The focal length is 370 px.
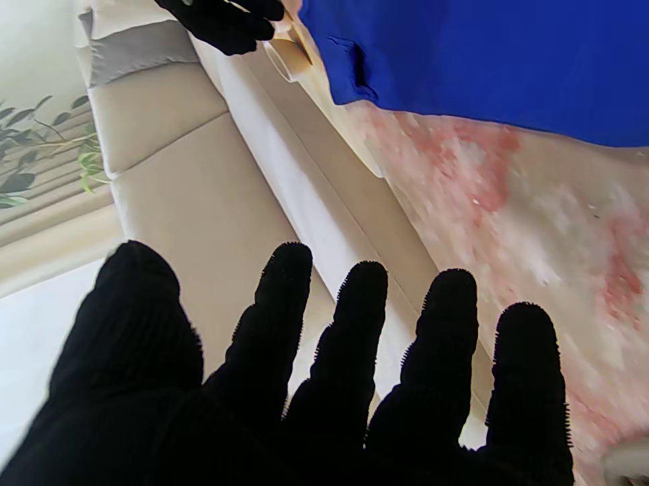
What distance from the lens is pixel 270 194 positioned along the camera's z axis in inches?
21.35

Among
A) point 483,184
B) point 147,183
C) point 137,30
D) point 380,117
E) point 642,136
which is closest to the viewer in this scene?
point 642,136

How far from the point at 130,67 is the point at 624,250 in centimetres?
74.6

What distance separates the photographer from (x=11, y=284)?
517 millimetres

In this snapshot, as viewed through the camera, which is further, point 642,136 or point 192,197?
point 192,197

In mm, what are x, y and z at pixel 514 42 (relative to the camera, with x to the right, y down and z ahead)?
(103, -110, 213)

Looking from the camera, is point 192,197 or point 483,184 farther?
point 192,197

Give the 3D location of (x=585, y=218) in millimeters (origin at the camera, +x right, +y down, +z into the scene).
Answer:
(143, -13, 218)

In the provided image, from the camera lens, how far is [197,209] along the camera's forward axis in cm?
52.0

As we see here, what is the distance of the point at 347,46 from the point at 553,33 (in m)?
0.265

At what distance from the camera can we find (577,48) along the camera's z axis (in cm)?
18.0

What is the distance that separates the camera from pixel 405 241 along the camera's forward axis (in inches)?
19.36

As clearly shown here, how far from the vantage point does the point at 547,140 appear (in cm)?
22.1

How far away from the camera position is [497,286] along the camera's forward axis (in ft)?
1.093

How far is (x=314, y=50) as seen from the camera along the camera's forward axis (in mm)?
620

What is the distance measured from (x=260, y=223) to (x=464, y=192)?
0.934 ft

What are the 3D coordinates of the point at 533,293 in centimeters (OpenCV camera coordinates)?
(15.4, 3.8, 28.9)

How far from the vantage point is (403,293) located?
47.0 centimetres

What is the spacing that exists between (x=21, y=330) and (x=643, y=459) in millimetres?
676

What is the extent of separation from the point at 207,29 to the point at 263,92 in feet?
0.945

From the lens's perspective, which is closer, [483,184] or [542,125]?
[542,125]

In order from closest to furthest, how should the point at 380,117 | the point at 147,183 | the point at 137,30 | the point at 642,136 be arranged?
the point at 642,136
the point at 380,117
the point at 147,183
the point at 137,30

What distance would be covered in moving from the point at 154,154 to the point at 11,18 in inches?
24.51
